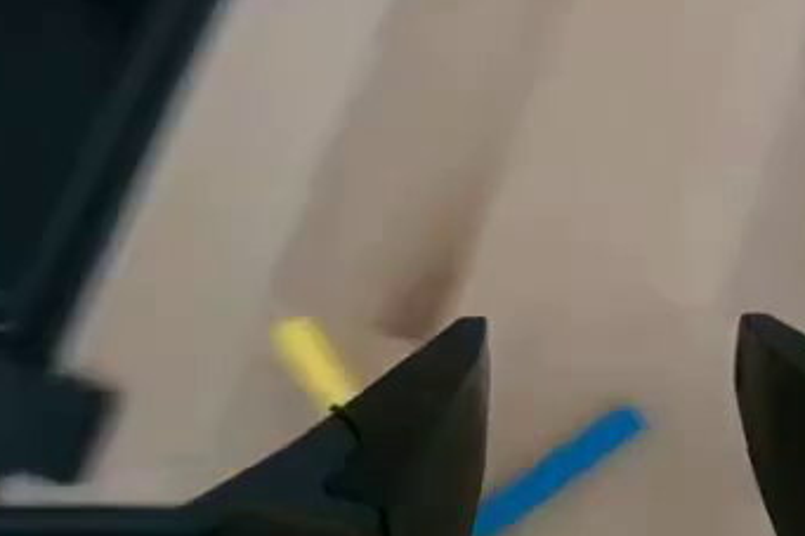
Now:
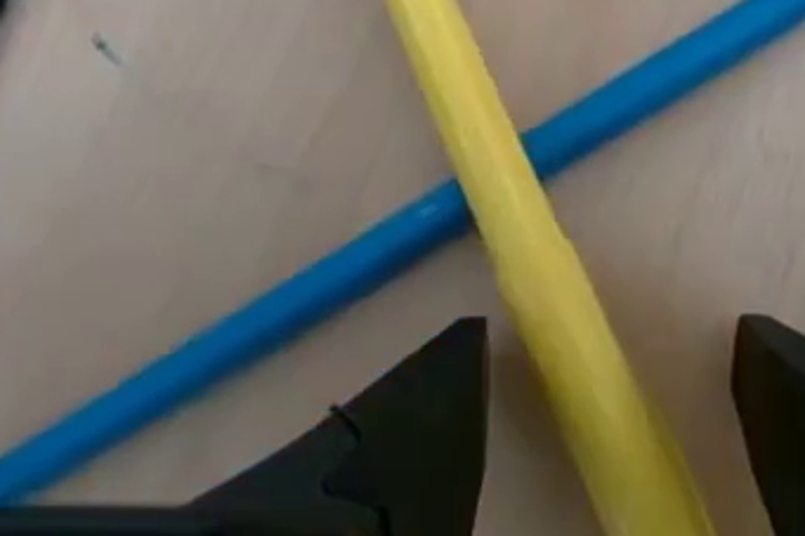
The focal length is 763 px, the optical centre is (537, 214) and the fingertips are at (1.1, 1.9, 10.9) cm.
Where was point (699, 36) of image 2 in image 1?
[557, 456]
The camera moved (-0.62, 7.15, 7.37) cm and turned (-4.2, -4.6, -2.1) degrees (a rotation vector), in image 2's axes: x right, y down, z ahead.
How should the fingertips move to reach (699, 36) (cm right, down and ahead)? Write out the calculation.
In image 1: (557, 456)
Lens distortion: small
With the camera's turn undone = (557, 456) rotated by (4.2, 4.6, 2.1) degrees = (610, 398)
Disparity in y = 398 − 36 = 362 px
Pixels from centre = 398 − 214 = 184 px
Depth = (focal length × move down − pixels from centre × move ahead) ÷ disparity = (763 × 7.15 − 184 × 7.37) ÷ 362 = (5455.45 − 1356.08) ÷ 362 = 4099.37 ÷ 362 = 11.3 cm
Right of the camera = (x − centre x) × depth ÷ focal length = (699 − 537) × 11.3 ÷ 763 = 2.4 cm
Down from the camera = (y − centre y) × depth ÷ focal length = (36 − 214) × 11.3 ÷ 763 = -2.6 cm
Offset = (right, down, depth) − fingertips = (2.4, -2.6, 11.3) − (1.1, 1.9, 10.9) = (1.3, -4.5, 0.4) cm
Between the fingers? no
